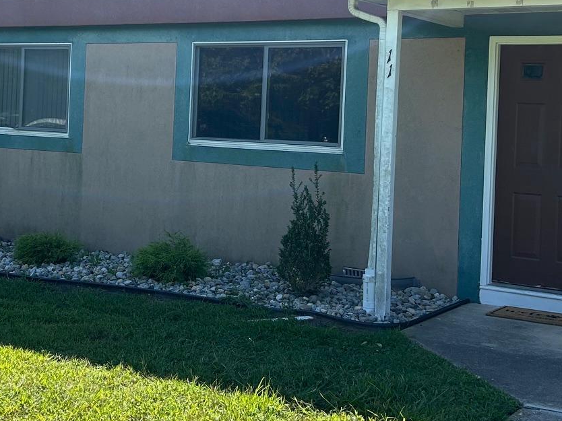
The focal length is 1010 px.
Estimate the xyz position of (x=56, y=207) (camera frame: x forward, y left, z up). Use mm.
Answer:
(11821, 2660, 25)

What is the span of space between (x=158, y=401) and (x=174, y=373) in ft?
2.15

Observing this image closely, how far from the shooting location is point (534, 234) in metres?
9.31

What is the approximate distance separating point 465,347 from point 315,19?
3.69 meters

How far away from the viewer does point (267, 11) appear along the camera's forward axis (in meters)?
10.1

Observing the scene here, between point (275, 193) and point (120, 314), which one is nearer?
point (120, 314)

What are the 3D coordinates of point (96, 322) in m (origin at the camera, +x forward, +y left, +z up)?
(8.11, 1.48, -0.90)

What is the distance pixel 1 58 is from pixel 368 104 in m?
5.10

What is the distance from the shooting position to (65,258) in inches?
426

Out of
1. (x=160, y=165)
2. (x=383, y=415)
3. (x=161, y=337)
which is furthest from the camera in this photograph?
(x=160, y=165)

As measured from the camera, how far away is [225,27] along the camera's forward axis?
10468 mm

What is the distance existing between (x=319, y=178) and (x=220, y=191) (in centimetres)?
120

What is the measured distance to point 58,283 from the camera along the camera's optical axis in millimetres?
9920

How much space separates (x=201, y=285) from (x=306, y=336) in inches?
89.3

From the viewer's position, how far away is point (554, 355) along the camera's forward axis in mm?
7695

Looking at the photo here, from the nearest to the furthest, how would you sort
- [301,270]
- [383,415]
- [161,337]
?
[383,415] < [161,337] < [301,270]

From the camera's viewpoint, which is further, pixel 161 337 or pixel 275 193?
pixel 275 193

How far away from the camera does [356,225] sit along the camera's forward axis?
389 inches

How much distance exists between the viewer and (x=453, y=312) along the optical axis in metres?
9.04

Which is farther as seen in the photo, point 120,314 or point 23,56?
point 23,56

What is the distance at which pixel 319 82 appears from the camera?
32.9 feet

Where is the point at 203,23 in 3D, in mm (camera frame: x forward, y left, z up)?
(10563, 824, 1984)

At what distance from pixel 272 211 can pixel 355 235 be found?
0.94 meters
